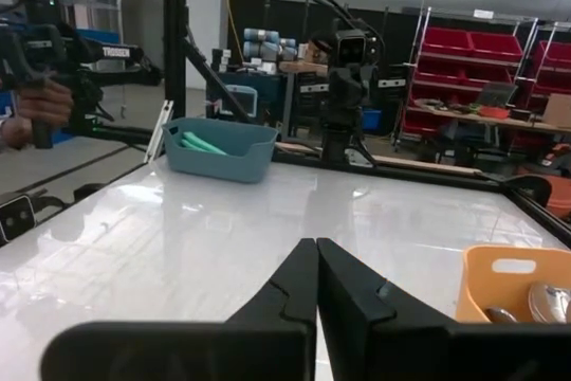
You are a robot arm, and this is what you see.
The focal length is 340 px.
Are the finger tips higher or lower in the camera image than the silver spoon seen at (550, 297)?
higher
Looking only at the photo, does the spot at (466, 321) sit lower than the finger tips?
yes
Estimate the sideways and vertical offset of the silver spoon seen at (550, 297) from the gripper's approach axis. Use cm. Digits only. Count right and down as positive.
23.6, 14.3
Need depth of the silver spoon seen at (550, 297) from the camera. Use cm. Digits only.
30.9
